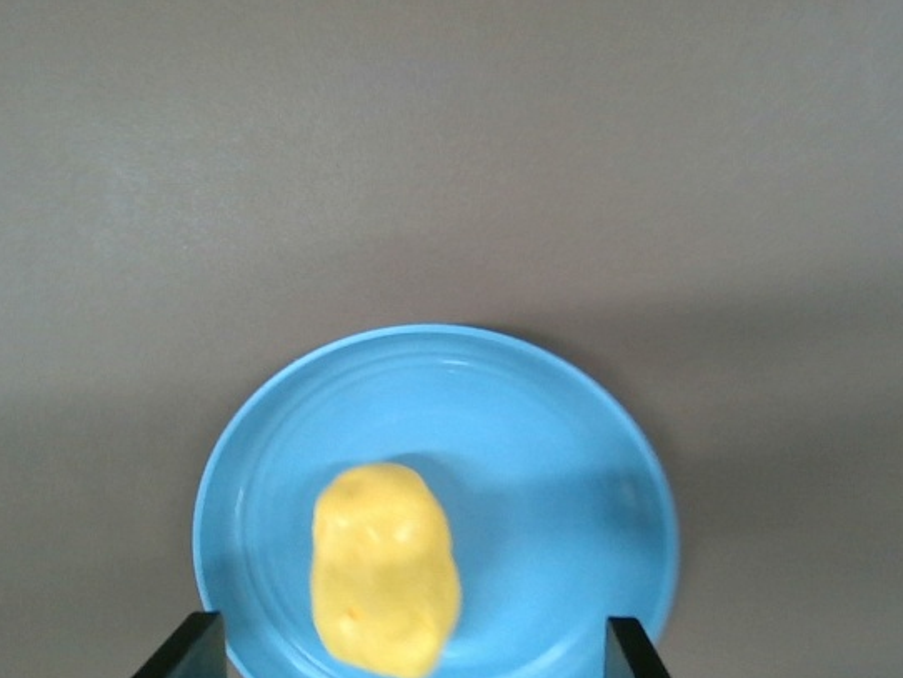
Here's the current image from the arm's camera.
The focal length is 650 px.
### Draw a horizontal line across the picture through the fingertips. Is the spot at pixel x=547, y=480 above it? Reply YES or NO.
YES.

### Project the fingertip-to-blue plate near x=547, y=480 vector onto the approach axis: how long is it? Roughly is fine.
0.11 metres.

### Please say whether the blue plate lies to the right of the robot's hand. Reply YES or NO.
YES.

